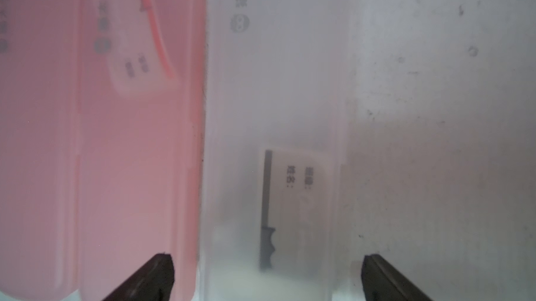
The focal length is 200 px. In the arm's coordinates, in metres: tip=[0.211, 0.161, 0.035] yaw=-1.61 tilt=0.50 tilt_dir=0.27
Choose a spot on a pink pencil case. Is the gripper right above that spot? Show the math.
Pink pencil case: at (100, 57)
Where the gripper would land: (279, 243)
Gap right in the picture ≈ -0.120 m
Gap up in the picture ≈ 0.112 m
Picture right, in the arm's axes = (cos(yaw), sin(yaw)) = (cos(-1.61), sin(-1.61)) = (-0.039, -0.999)
Picture up, in the arm's axes = (-sin(yaw), cos(yaw)) = (0.999, -0.039)
Move = gap right × picture right + gap up × picture up = -0.120 × (-0.039, -0.999) + 0.112 × (0.999, -0.039) = (0.117, 0.116) m
Target = tip + move = (0.211, 0.161) + (0.117, 0.116) = (0.328, 0.277) m
Distance to move = √(0.117² + 0.116²) = 0.165 m
Lined up (within 0.02 m)? 0.165 ≥ 0.02, so no
